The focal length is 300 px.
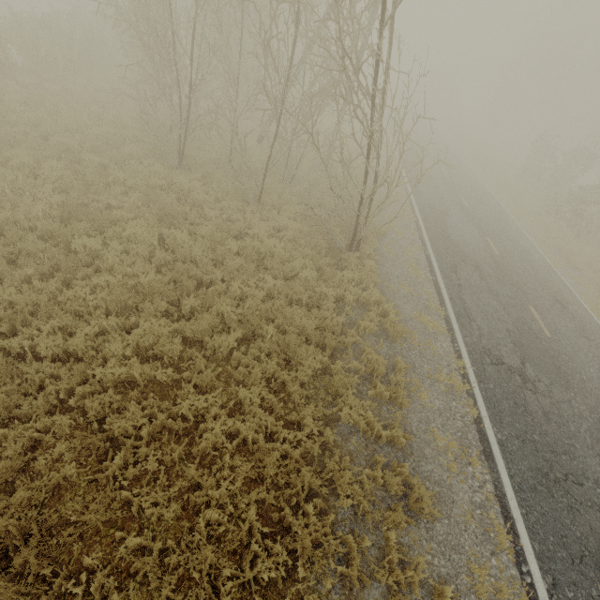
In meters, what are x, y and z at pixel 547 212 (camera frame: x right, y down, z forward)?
(17.14, -6.06, 20.73)

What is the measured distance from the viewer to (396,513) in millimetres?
4879

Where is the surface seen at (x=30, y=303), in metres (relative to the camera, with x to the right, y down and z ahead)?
(-5.51, 0.07, 6.13)

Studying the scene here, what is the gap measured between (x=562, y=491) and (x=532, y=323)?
5.84 metres

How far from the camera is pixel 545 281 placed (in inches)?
523

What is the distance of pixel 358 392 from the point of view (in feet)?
22.5

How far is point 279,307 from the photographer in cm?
755

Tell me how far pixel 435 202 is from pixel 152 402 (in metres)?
16.8

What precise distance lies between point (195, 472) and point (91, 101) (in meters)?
15.0

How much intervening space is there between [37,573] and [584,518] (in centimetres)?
916

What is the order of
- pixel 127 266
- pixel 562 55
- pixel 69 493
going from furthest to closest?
pixel 562 55, pixel 127 266, pixel 69 493

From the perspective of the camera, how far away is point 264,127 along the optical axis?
1138 centimetres

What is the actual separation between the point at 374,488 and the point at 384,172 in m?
8.28

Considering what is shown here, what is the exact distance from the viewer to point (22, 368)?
4996mm

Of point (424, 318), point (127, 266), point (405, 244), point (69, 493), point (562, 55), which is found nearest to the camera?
point (69, 493)

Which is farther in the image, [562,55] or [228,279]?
[562,55]

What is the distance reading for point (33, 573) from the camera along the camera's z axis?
3592mm

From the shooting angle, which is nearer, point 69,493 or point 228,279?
point 69,493

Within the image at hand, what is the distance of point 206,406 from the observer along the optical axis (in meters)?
5.68

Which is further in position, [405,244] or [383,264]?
[405,244]

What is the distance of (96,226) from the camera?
7812 millimetres

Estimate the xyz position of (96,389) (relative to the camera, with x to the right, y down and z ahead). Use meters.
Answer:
(-3.63, 1.59, 5.34)

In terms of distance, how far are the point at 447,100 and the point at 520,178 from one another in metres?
34.1
